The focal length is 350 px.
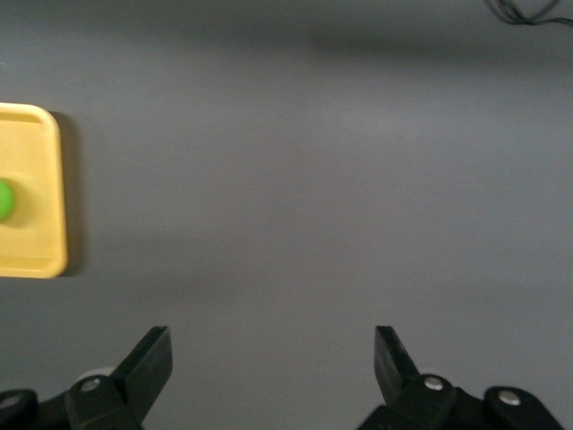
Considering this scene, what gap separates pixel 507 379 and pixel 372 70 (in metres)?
0.609

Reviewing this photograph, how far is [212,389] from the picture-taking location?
624 mm

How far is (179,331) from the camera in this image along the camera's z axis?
0.599 meters

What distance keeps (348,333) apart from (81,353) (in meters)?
0.471

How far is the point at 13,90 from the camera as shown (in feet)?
1.688

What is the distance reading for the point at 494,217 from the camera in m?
0.579

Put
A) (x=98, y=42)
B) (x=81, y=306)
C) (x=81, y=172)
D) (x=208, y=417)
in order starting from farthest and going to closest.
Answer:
(x=208, y=417)
(x=81, y=306)
(x=81, y=172)
(x=98, y=42)

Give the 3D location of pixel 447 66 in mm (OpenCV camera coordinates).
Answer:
(244, -231, 530)

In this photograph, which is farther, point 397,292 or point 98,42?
point 397,292

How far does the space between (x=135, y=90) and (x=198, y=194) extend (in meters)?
0.181

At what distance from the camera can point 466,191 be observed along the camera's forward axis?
56.9 cm

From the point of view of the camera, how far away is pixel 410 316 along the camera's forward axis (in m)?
0.610

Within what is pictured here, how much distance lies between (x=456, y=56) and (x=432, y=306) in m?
0.412

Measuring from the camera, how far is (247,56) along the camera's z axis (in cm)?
51.6

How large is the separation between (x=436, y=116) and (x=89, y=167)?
1.808 ft

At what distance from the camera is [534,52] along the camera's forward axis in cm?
53.1

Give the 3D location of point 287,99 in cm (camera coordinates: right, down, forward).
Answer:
(-0.2, -17.8, 53.0)

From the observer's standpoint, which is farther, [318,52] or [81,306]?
[81,306]

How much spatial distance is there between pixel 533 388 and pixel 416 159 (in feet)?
1.633

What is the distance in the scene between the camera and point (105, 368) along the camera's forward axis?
60.6cm

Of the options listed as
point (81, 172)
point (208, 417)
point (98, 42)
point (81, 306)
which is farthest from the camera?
point (208, 417)

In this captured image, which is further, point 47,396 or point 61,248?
point 47,396

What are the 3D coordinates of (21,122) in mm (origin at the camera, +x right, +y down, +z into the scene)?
(-407, -143, 522)
